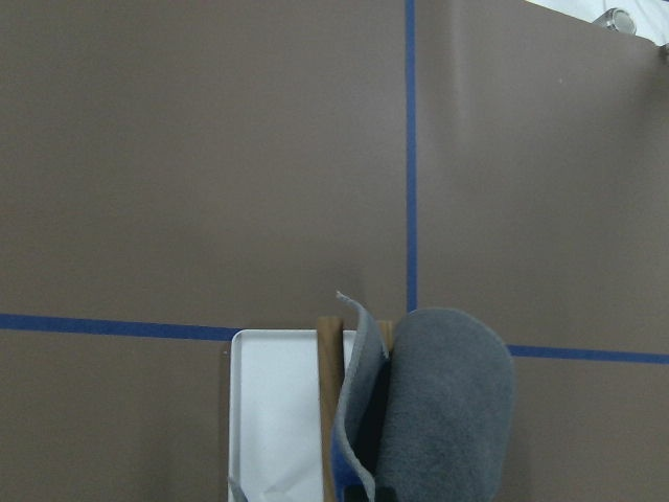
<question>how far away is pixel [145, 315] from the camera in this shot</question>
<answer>approx. 35.5 centimeters</answer>
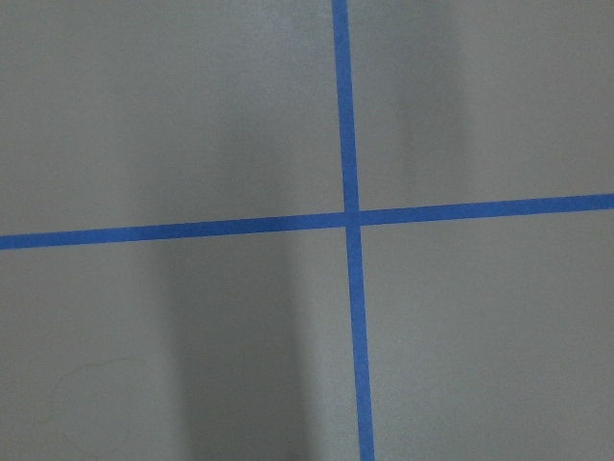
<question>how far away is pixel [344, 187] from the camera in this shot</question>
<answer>approx. 29.9 centimeters</answer>
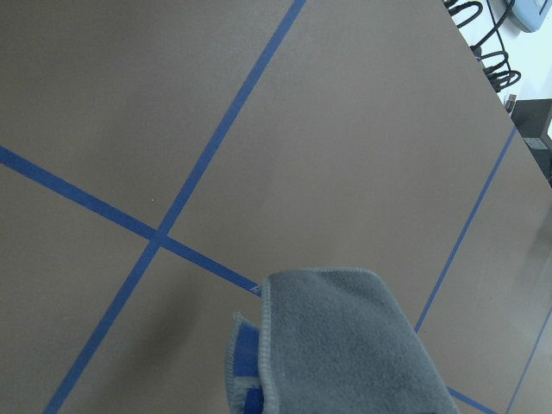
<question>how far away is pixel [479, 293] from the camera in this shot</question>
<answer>approx. 64.0 centimeters</answer>
